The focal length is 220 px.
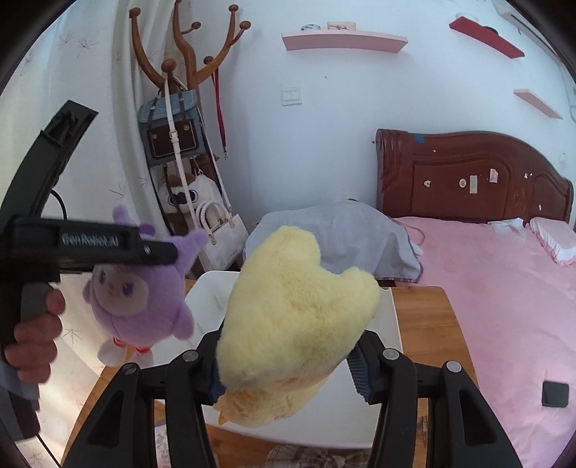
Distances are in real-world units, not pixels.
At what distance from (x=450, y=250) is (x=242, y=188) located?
2.904 ft

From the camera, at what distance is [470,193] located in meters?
0.730

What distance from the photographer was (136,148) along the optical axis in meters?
0.436

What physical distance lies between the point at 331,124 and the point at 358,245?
51.9 centimetres

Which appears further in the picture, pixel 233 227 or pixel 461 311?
pixel 233 227

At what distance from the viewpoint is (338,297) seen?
3.09 inches

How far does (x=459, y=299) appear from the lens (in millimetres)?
473

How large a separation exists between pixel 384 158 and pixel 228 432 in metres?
0.917

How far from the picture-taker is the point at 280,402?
0.284 feet

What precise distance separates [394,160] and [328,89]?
383mm

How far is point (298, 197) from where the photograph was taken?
95.3 centimetres

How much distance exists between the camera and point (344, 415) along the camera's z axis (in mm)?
215

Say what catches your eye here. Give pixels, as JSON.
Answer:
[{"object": "white rectangular tray", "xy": [390, 324]}]

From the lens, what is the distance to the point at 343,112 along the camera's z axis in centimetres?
74.2

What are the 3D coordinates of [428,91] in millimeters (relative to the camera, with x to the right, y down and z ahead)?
(583, -688, 618)

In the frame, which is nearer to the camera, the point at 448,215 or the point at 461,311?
the point at 461,311

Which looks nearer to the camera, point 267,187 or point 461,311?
point 461,311

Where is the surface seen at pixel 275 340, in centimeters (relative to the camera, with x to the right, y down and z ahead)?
(-0.5, 2.9, 7.0)
